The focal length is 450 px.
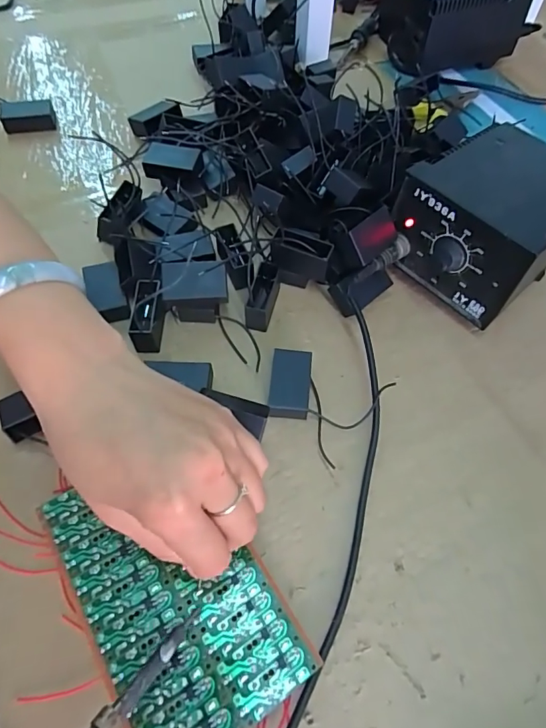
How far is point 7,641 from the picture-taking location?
0.841 feet

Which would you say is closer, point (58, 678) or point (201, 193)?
point (58, 678)

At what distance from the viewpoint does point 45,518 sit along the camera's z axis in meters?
0.273

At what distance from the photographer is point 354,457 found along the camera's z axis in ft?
1.015

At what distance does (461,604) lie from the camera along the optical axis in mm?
265

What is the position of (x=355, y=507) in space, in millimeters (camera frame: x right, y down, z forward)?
(55, 94, 294)

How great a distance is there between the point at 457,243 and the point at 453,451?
0.496 feet

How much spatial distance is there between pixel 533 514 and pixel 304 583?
15.8 centimetres

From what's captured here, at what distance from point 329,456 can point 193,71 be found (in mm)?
490

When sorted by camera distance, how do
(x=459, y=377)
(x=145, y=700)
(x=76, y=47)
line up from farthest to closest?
(x=76, y=47) > (x=459, y=377) > (x=145, y=700)

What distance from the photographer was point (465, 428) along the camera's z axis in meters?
0.318

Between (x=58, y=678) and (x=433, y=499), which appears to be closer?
(x=58, y=678)

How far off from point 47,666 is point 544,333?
1.348 ft

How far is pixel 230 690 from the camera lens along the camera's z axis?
0.235m

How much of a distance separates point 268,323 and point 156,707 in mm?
248

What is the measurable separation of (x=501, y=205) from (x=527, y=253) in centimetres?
4.2

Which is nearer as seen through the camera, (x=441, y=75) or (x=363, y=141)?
(x=363, y=141)

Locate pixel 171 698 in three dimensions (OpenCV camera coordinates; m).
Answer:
(-0.051, 0.168, 0.232)

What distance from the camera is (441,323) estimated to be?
0.369m

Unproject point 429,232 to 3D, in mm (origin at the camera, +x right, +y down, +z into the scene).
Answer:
(120, -101, 337)

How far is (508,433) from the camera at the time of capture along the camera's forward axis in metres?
0.317

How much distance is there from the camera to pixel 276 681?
23.7cm

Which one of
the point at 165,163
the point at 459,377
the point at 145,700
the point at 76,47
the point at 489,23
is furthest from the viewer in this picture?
the point at 76,47
